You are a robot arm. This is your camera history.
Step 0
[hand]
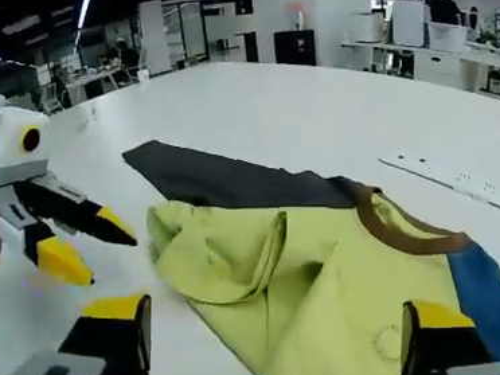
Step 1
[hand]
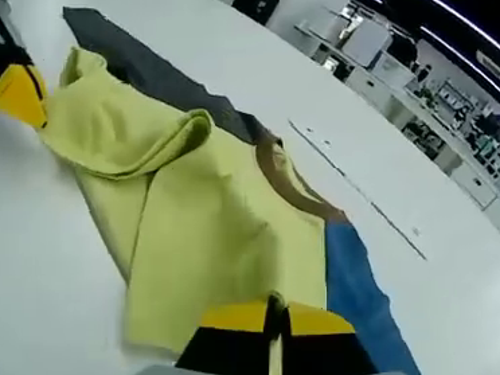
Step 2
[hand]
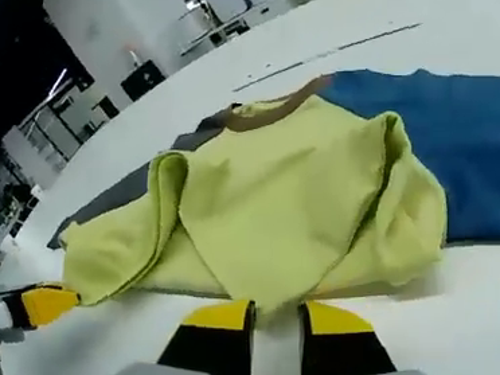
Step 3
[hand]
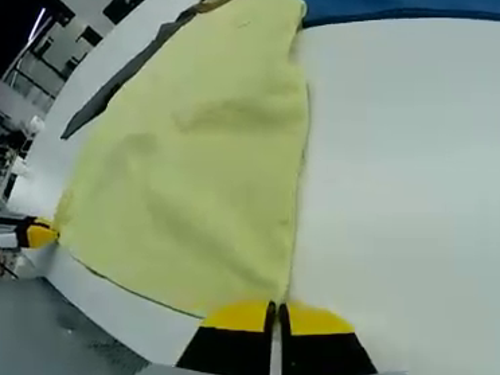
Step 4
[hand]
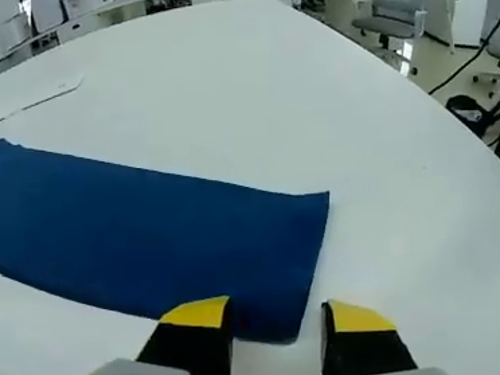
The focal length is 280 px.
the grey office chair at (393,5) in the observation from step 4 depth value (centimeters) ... 177.0
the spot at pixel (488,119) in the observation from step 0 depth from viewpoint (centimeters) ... 47.6
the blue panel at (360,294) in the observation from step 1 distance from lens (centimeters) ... 21.9
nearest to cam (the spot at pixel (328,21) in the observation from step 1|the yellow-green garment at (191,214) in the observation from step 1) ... yellow-green garment at (191,214) in the observation from step 1
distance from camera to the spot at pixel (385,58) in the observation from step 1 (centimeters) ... 191.3
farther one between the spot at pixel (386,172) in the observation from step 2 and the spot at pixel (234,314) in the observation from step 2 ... spot at pixel (386,172) in the observation from step 2
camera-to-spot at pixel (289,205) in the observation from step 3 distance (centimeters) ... 14.1
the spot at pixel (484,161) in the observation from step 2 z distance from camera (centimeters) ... 10.6
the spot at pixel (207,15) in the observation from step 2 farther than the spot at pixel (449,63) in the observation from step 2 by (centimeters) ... 203.6
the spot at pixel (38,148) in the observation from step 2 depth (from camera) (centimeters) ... 462.3
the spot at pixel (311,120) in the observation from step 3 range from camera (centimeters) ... 15.9
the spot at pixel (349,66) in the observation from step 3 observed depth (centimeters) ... 16.0
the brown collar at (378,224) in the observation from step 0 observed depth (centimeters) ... 26.6
